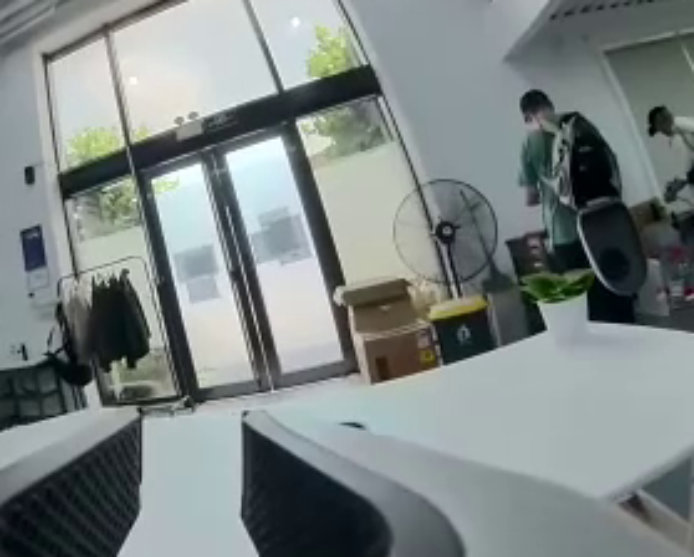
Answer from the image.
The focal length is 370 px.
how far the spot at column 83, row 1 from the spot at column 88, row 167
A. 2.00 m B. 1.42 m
A. 2.00 m

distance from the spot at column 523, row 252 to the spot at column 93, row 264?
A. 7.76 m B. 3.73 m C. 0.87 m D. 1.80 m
B. 3.73 m

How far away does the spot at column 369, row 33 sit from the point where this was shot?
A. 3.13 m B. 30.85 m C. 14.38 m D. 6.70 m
A. 3.13 m

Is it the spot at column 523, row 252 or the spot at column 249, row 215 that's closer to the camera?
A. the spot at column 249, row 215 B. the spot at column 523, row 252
B. the spot at column 523, row 252

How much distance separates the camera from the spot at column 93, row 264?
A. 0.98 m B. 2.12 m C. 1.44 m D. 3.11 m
D. 3.11 m

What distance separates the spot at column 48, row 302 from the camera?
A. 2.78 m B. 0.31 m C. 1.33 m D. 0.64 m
A. 2.78 m

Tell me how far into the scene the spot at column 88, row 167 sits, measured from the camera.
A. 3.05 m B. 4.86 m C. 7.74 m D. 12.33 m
A. 3.05 m

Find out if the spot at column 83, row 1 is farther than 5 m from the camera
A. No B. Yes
A. No

